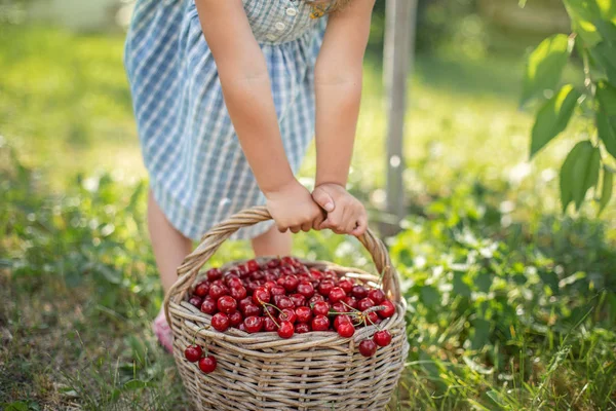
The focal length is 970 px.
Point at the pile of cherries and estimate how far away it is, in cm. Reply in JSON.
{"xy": [287, 304], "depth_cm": 117.3}
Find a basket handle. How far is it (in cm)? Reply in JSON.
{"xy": [248, 221], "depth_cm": 120.3}
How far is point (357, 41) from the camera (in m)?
1.277
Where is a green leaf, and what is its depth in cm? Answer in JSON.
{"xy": [553, 117], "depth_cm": 132.1}
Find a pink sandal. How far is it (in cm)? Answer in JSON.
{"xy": [163, 332], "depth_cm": 138.0}
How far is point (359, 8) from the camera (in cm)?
126.3
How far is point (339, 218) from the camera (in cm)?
121.4
